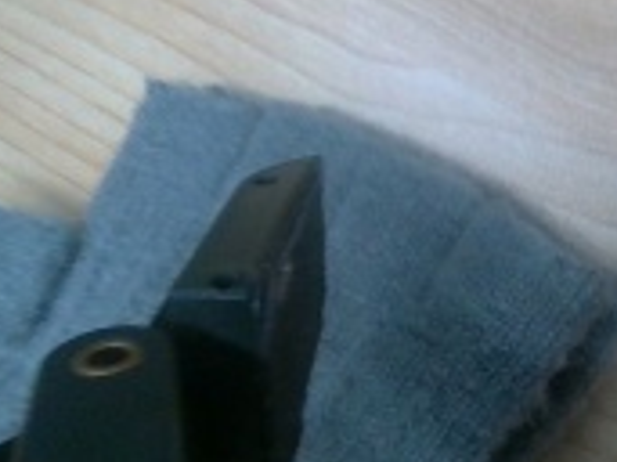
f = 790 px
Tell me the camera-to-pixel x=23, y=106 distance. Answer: approximately 18 centimeters
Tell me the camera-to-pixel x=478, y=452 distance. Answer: approximately 10 centimeters
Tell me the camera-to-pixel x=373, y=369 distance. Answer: approximately 11 centimeters
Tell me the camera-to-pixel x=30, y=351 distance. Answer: approximately 12 centimeters
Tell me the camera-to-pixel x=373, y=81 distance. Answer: approximately 16 centimeters
